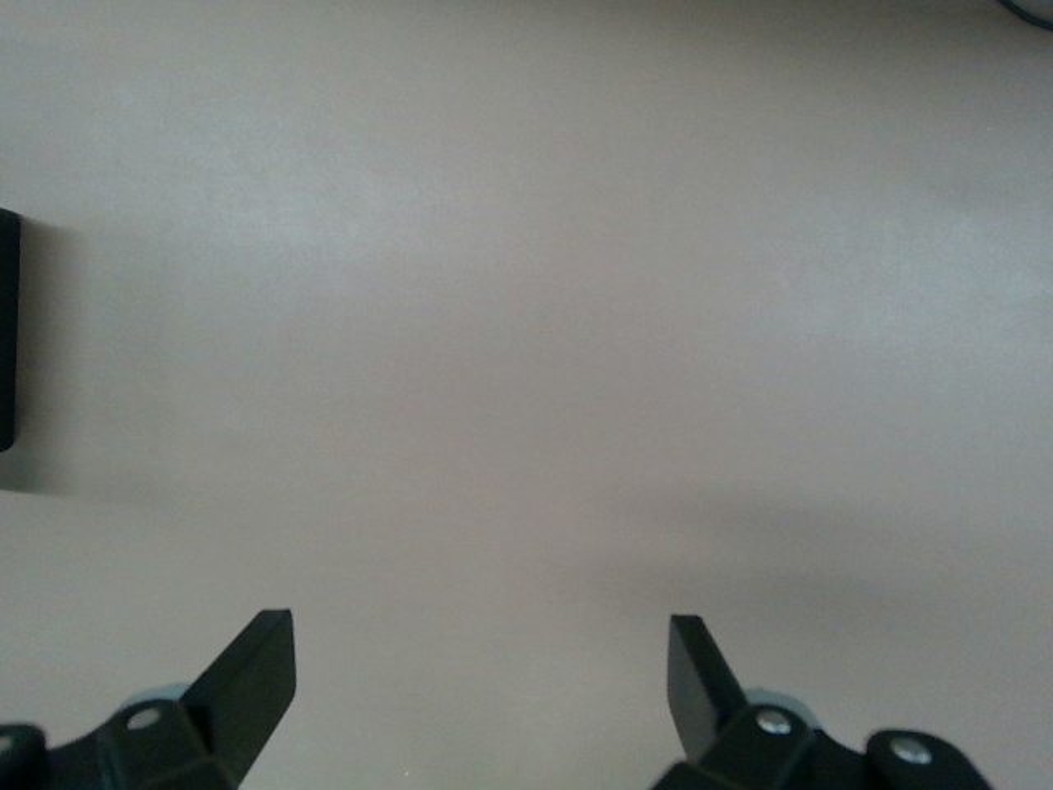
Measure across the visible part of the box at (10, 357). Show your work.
True size ≈ 21.4 cm
Edge pixels: (10, 211), (10, 446)
Size in pixels = 446 - 211 = 235 px
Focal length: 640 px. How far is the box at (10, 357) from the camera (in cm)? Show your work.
Distance from the camera = focal length * true size / size in pixels = 640 * 21.4 / 235 = 58.3 cm
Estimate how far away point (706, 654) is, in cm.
12.4
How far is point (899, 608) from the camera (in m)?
0.605
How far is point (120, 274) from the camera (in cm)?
57.8
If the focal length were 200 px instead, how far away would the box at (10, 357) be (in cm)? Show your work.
Distance from the camera = focal length * true size / size in pixels = 200 * 21.4 / 235 = 18.2 cm
